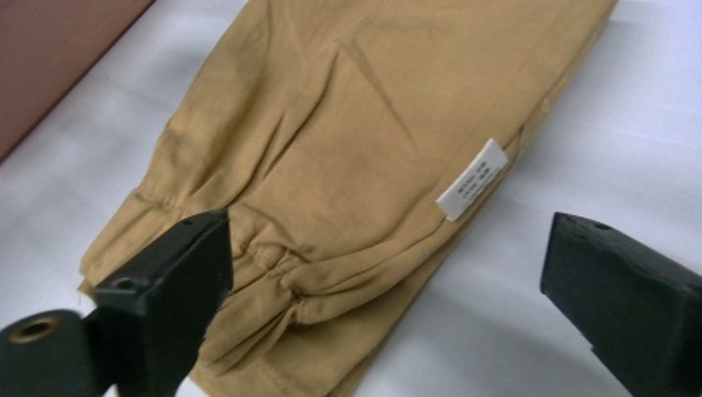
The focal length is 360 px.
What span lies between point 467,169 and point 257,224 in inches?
2.98

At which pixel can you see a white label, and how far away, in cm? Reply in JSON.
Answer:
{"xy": [472, 179], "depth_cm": 10.6}

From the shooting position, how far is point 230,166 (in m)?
0.157

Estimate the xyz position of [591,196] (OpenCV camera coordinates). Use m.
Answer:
(0.085, -0.001, 0.125)

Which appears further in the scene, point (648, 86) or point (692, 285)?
point (648, 86)

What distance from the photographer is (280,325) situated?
0.115 meters

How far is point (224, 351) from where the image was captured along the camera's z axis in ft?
0.342

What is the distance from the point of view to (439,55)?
0.156 m

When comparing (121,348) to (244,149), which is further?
(244,149)

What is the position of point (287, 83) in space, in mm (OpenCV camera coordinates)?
(-30, -54, 171)

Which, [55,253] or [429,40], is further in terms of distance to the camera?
[55,253]

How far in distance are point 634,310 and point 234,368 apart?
10.3 centimetres

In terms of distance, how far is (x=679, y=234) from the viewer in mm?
112

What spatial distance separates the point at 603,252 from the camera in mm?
68

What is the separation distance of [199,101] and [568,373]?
180 millimetres

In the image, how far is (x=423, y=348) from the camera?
0.122 m

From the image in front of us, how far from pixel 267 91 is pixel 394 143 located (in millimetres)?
70

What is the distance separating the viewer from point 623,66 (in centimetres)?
14.3
